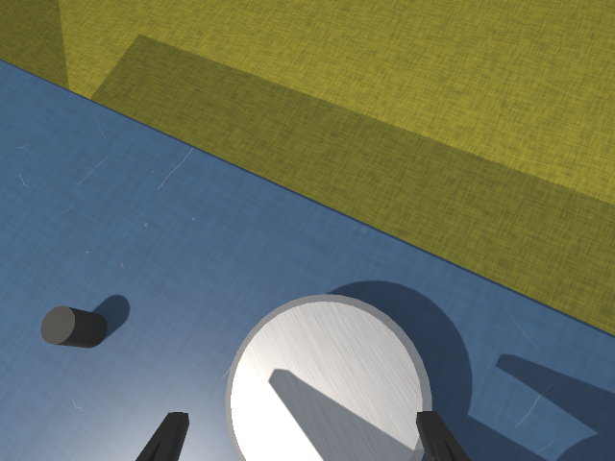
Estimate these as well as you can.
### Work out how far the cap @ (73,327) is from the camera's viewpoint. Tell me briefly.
The depth is 0.207 m.

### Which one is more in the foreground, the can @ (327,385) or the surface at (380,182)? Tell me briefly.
The can @ (327,385) sits closer.

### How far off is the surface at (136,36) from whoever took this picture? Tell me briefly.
Roughly 1.172 m.

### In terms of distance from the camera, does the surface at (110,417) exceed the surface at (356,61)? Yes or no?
no

